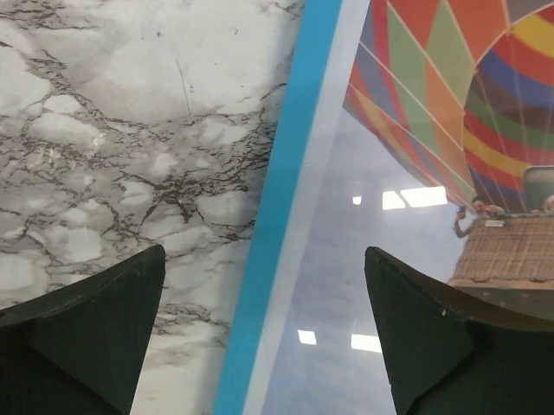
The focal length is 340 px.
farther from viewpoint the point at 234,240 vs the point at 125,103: point at 234,240
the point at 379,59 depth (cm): 21.2
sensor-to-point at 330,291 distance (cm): 24.5
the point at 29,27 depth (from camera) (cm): 17.6
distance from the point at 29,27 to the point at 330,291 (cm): 23.8
